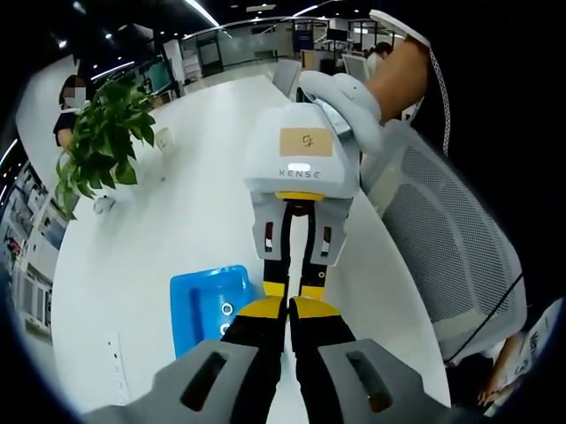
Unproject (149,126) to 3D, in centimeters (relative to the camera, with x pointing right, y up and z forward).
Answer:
(-38.2, 23.8, 37.0)

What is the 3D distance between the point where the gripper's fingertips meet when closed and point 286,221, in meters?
0.070

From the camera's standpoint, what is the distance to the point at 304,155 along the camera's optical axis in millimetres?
86

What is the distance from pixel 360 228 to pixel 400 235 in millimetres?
110

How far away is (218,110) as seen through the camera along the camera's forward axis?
737 millimetres

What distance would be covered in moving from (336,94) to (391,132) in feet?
0.961

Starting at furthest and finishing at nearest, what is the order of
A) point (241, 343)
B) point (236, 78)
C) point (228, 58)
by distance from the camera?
point (228, 58) → point (236, 78) → point (241, 343)

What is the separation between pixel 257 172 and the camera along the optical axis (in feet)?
0.296

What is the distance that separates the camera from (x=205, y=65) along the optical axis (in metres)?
4.408

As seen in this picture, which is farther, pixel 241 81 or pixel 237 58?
pixel 237 58

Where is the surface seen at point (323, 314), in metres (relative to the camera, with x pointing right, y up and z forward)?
(0.018, -0.051, 0.082)

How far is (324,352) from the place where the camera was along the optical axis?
0.049 metres

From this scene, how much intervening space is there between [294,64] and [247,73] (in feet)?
14.167

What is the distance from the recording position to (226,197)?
385 mm

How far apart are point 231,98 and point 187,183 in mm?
692

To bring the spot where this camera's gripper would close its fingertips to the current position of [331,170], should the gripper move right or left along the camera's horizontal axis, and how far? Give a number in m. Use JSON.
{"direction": "right", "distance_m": 0.017}

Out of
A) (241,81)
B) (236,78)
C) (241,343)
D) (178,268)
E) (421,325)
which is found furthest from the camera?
(236,78)

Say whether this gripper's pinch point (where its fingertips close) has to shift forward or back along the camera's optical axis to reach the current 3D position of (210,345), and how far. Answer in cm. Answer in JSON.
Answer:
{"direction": "back", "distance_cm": 6.5}

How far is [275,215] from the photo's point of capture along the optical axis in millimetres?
159

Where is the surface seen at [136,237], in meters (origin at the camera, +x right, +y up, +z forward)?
(-0.360, -0.059, 0.337)

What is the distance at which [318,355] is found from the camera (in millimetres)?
49

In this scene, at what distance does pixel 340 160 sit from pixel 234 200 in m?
0.324

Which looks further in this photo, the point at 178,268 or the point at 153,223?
the point at 153,223

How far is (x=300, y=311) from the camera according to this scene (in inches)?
3.48

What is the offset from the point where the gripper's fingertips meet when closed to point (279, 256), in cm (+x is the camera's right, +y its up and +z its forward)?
(-1.0, 1.9, 4.8)

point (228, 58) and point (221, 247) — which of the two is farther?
point (228, 58)

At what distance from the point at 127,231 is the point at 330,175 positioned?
1.664ft
